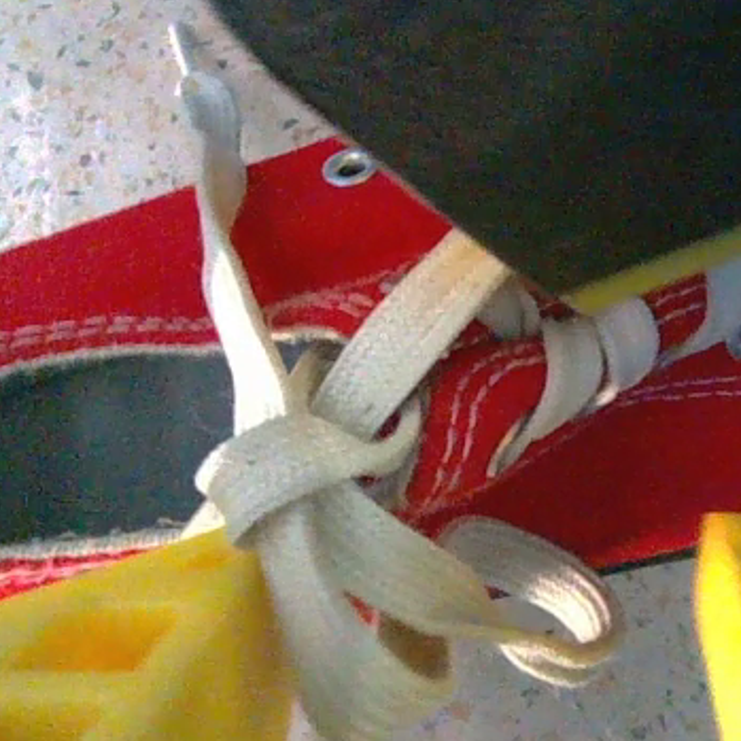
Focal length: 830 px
[request] Say how far the tool tip is from the red shoe at (15, 419). A rough figure will do. Reply in plain English.
[reply] 6cm in a straight line.
